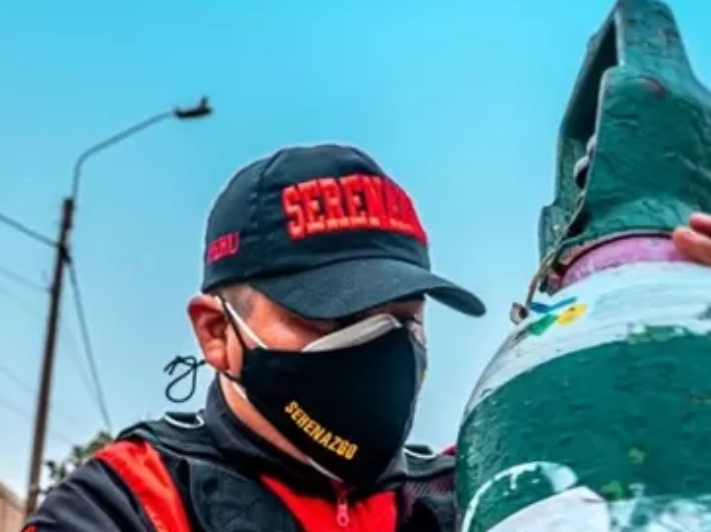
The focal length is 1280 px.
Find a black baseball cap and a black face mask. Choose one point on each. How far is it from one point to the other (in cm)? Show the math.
Black baseball cap: pixel (323, 236), depth ≈ 101.8 cm
Black face mask: pixel (338, 395), depth ≈ 101.9 cm
Difference across the image ≈ 12.7 cm
Depth difference = 101.9 − 101.8 = 0.1 cm
Total distance = √(difference across the image² + depth difference²) = √(12.7² + 0.1²) = 12.7 cm
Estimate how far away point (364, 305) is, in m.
1.000
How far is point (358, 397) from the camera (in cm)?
102.3
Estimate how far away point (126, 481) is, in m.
0.972
